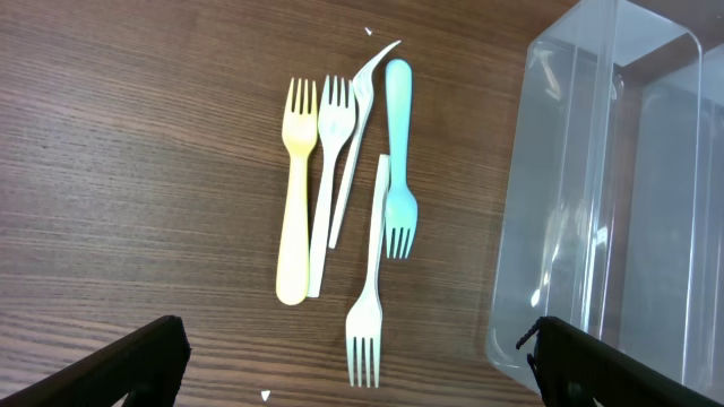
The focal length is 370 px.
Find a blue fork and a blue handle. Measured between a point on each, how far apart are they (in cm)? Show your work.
Blue fork: at (401, 208), depth: about 27.4 cm
Blue handle: at (398, 75), depth: about 29.2 cm
Offset across the image: about 10.6 cm
Depth offset = 29.2 - 27.4 = 1.8 cm
Straight-line distance = sqrt(offset across the image^2 + depth offset^2) = sqrt(10.6^2 + 1.8^2) = 10.8 cm
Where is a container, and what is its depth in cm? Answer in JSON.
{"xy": [612, 256], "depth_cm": 33.4}
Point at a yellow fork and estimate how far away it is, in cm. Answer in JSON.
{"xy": [300, 117], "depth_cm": 26.9}
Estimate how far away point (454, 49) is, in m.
0.317
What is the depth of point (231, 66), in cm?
26.6
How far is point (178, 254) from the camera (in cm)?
24.1
